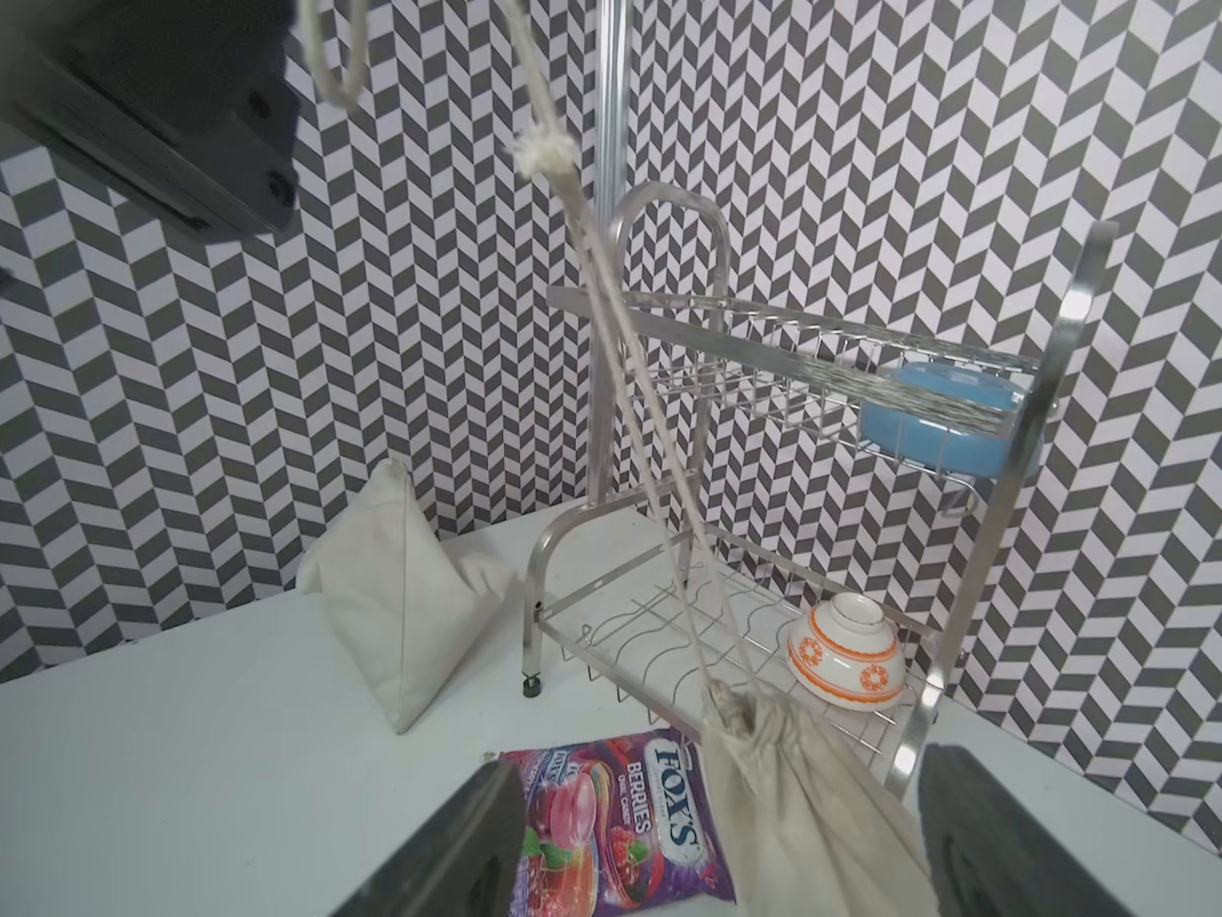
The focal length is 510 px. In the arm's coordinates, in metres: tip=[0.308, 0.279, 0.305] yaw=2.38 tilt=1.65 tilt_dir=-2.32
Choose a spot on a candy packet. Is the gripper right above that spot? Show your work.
Candy packet: at (632, 818)
Where the gripper would land: below the picture
Offset right in the picture ≈ -0.008 m
Offset up in the picture ≈ 0.187 m
Picture right, in the arm's axes = (cos(yaw), sin(yaw)) = (cos(2.38), sin(2.38)) = (-0.724, 0.690)
Picture up, in the arm's axes = (-sin(yaw), cos(yaw)) = (-0.690, -0.724)
Move = offset right · picture right + offset up · picture up = -0.008 · (-0.724, 0.690) + 0.187 · (-0.690, -0.724) = (-0.123, -0.141) m
Target = tip + move = (0.308, 0.279) + (-0.123, -0.141) = (0.185, 0.138) m
Length of the move = √((-0.123)² + (-0.141)²) = 0.187 m
Lined up (within 0.02 m)? 0.187 ≥ 0.02, so no
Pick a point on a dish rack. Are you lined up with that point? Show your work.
Dish rack: at (1072, 317)
Where the gripper would land: below the picture
Offset right in the picture ≈ 0.176 m
Offset up in the picture ≈ 0.192 m
Picture right, in the arm's axes = (cos(yaw), sin(yaw)) = (cos(2.38), sin(2.38)) = (-0.724, 0.690)
Picture up, in the arm's axes = (-sin(yaw), cos(yaw)) = (-0.690, -0.724)
Move = offset right · picture right + offset up · picture up = 0.176 · (-0.724, 0.690) + 0.192 · (-0.690, -0.724) = (-0.260, -0.018) m
Target = tip + move = (0.308, 0.279) + (-0.260, -0.018) = (0.048, 0.261) m
Length of the move = √((-0.260)² + (-0.018)²) = 0.261 m
Lined up (within 0.02 m)? 0.261 ≥ 0.02, so no
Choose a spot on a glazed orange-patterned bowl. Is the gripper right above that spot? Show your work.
Glazed orange-patterned bowl: at (846, 659)
Where the gripper would land: below the picture
Offset right in the picture ≈ 0.165 m
Offset up in the picture ≈ 0.296 m
Picture right, in the arm's axes = (cos(yaw), sin(yaw)) = (cos(2.38), sin(2.38)) = (-0.724, 0.690)
Picture up, in the arm's axes = (-sin(yaw), cos(yaw)) = (-0.690, -0.724)
Move = offset right · picture right + offset up · picture up = 0.165 · (-0.724, 0.690) + 0.296 · (-0.690, -0.724) = (-0.324, -0.100) m
Target = tip + move = (0.308, 0.279) + (-0.324, -0.100) = (-0.016, 0.179) m
Length of the move = √((-0.324)² + (-0.100)²) = 0.339 m
Lined up (within 0.02 m)? 0.339 ≥ 0.02, so no
